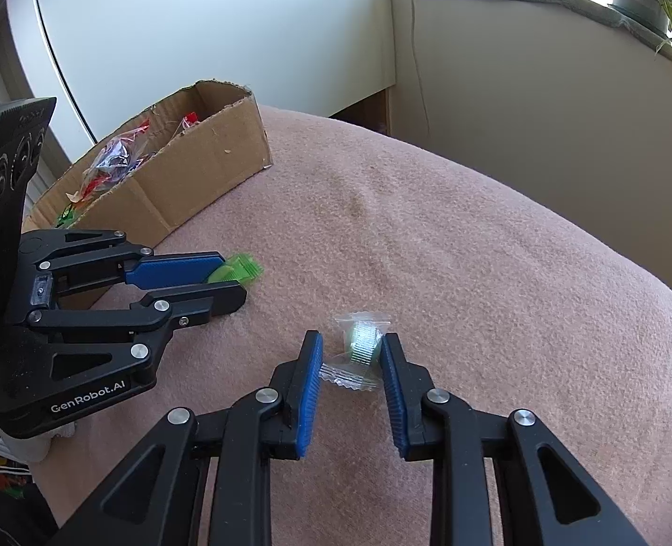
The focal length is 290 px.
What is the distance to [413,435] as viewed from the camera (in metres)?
0.067

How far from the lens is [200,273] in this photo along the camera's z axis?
0.510ft

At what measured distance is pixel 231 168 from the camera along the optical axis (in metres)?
0.197

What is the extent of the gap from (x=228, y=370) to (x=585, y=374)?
178 mm

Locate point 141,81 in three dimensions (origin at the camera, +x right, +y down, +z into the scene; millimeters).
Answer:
(-251, -241, 246)

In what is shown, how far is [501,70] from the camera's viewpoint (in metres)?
0.379

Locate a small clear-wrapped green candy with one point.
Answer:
[364, 342]

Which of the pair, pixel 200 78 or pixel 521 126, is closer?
pixel 200 78

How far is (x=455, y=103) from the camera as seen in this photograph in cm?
50.3

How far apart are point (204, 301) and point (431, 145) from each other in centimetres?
66.6

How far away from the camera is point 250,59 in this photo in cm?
34.1

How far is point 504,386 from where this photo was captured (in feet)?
0.348

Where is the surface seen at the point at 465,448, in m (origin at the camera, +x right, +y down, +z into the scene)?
(0.030, 0.042, 0.055)

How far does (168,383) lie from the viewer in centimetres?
12.9

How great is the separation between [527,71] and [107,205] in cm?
61.7

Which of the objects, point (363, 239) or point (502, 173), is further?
point (502, 173)

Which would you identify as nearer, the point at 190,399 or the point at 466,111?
the point at 190,399

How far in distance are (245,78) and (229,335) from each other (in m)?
0.402
